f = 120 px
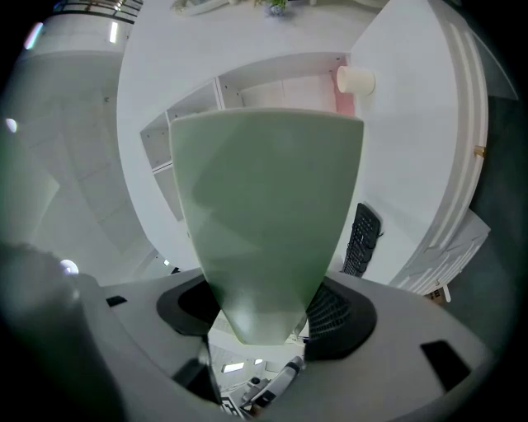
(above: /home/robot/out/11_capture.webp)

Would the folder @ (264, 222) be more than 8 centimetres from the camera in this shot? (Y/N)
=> N.
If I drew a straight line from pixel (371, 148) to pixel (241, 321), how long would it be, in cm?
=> 51.0 centimetres.
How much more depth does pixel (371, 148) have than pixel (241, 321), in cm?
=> 22.5 centimetres.
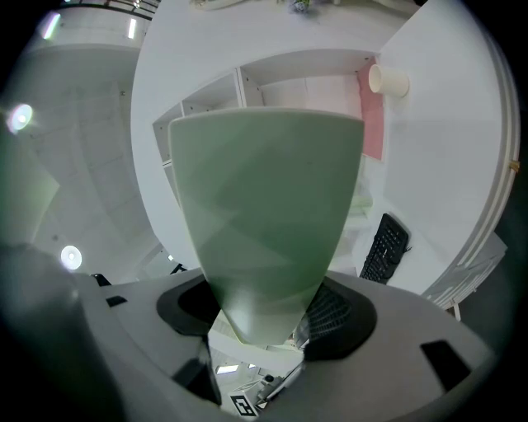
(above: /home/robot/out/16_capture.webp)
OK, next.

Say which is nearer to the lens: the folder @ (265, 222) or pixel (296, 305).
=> The folder @ (265, 222).
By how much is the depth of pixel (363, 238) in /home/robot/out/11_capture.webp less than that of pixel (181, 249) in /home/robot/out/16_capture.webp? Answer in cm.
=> 137.9 centimetres.
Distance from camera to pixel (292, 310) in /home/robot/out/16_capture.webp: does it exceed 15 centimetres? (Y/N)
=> N.
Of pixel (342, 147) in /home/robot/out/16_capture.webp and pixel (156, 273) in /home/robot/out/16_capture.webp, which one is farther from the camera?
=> Pixel (156, 273) in /home/robot/out/16_capture.webp.
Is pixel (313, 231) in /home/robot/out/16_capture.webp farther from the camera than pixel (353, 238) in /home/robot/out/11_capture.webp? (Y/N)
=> N.
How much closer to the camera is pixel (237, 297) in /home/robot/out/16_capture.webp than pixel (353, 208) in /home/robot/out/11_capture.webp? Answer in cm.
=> 44.7 centimetres.
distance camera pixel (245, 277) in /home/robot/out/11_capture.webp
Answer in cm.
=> 5.2 centimetres.
